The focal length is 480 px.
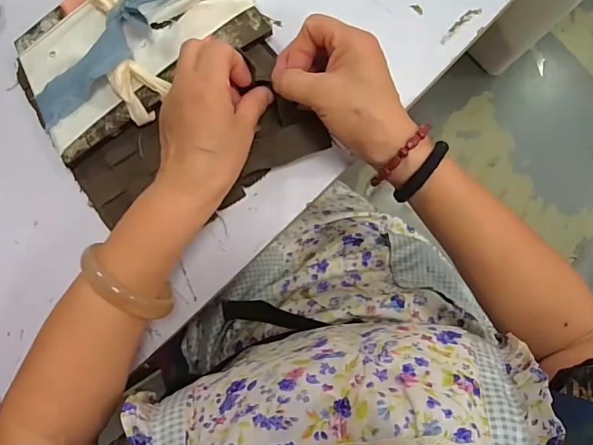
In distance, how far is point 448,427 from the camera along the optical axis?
0.205 m

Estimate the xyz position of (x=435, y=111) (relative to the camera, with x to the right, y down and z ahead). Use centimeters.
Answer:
(32.4, -25.3, 104.0)

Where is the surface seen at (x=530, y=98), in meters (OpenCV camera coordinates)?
(0.590, -0.305, 1.048)

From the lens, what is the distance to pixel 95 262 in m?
0.287

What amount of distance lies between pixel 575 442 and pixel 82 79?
0.414 m

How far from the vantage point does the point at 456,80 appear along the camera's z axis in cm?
100.6

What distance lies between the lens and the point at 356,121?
284 mm

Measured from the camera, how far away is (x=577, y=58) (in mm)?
1044

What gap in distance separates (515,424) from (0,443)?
321mm

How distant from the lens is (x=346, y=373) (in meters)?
0.242

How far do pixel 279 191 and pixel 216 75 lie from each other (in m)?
0.099

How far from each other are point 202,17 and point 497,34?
2.346 feet

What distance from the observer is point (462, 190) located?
0.285 metres

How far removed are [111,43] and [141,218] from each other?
154mm

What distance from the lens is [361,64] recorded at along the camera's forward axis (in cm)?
28.2

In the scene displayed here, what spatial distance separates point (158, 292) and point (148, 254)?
0.100 feet

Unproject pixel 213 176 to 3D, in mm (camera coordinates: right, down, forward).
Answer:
(-52, -30, 298)

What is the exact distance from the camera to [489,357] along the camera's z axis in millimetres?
272
